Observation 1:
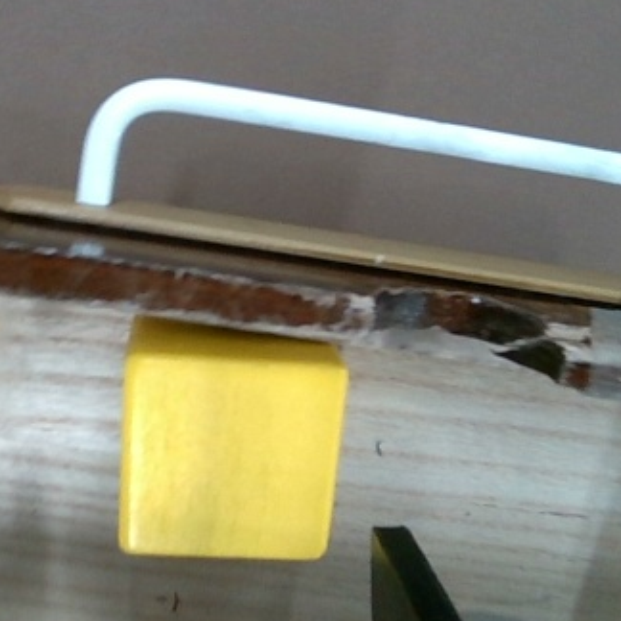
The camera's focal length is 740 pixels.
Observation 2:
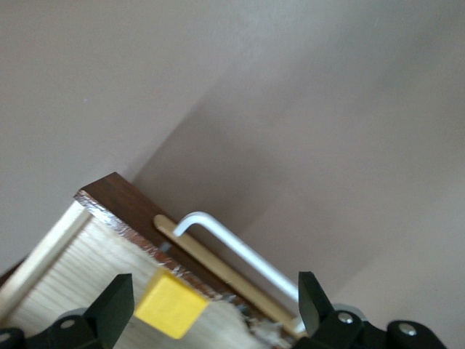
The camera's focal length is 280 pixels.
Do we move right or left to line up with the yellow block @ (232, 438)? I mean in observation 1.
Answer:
Right
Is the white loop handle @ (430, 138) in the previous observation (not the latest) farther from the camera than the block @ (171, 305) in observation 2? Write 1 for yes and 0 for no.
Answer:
0
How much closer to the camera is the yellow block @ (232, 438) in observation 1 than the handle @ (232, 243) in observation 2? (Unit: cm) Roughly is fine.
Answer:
11 centimetres
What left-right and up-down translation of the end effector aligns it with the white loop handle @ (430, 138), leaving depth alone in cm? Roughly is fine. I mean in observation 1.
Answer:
Right: 6 centimetres / up: 9 centimetres
